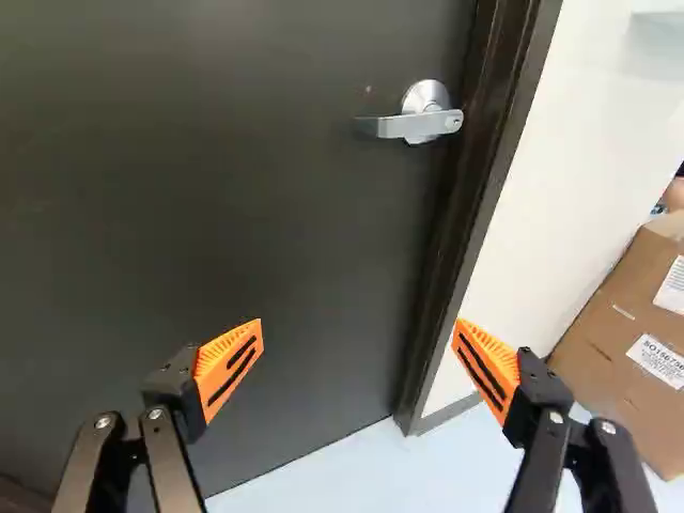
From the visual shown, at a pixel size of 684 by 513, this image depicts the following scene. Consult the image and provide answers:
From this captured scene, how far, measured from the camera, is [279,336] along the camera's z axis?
1.687 feet

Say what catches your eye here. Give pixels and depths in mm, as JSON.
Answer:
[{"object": "silver handle", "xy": [422, 123], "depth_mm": 318}, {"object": "dark door", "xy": [215, 213], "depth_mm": 349}]

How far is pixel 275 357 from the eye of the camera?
1.779ft

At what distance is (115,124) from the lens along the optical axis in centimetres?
26.6

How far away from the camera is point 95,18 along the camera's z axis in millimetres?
219

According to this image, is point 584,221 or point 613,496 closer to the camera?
point 613,496

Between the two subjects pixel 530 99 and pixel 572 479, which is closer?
pixel 530 99

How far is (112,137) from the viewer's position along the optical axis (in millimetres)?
270

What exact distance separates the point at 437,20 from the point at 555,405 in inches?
17.37

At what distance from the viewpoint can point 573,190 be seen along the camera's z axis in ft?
1.657

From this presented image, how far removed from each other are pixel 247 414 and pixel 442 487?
67.3 centimetres

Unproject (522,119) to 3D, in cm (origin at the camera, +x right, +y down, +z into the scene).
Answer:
(23.8, -20.6, 35.0)

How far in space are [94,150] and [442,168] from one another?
0.481 metres

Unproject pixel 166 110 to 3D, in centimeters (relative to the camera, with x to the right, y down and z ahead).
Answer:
(-20.3, -17.2, 27.6)

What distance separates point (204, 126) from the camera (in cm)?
29.6

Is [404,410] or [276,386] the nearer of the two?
[276,386]

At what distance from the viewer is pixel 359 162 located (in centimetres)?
38.8

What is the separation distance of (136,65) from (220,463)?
2.829 feet
